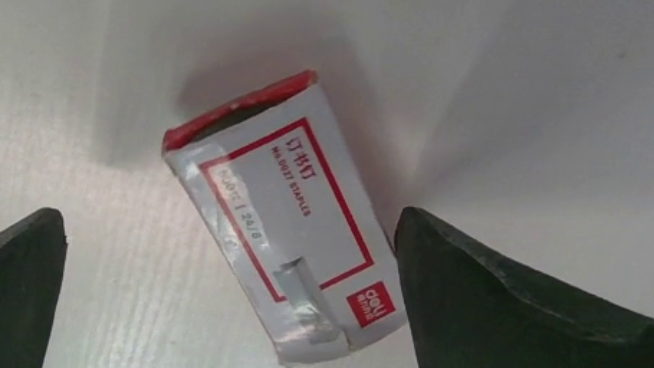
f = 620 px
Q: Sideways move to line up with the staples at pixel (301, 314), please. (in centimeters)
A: 1.7 cm to the right.
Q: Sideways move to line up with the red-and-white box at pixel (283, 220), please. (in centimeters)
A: 1.2 cm to the right.
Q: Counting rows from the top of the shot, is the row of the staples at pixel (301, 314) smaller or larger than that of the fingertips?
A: Larger.
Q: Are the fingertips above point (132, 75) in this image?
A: No.
